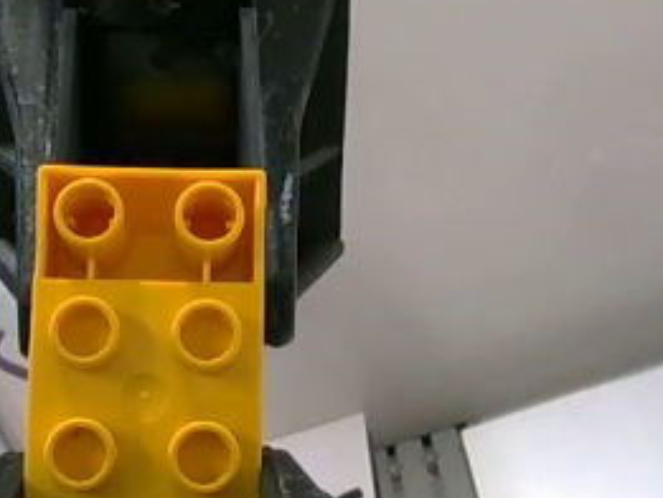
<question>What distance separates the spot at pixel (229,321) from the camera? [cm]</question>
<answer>That's 13.3 centimeters.</answer>
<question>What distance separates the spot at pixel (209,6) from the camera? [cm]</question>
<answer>That's 22.3 centimeters.</answer>
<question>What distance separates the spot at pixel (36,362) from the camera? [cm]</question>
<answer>That's 12.8 centimeters.</answer>
